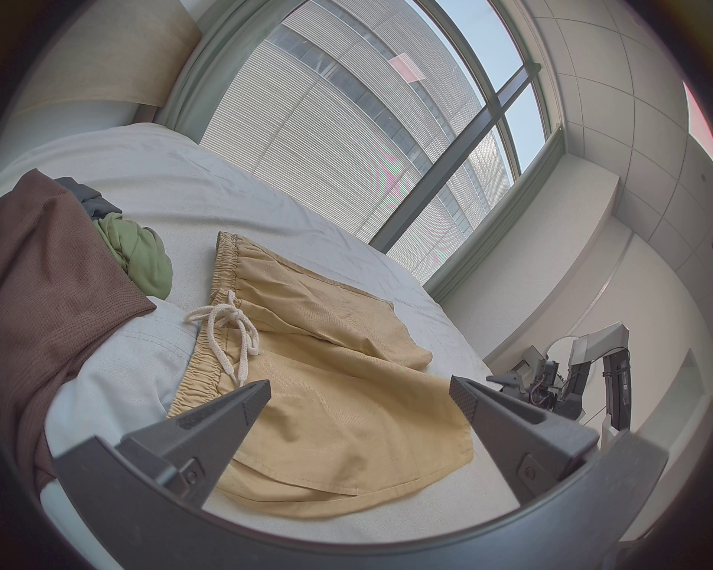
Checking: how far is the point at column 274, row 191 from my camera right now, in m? roughly 0.789 m
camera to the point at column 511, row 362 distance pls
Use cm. roughly 179.9 cm
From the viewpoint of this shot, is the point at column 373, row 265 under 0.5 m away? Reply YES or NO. NO
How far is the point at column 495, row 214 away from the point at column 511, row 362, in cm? roughly 168.8 cm
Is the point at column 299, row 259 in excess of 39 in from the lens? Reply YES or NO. NO
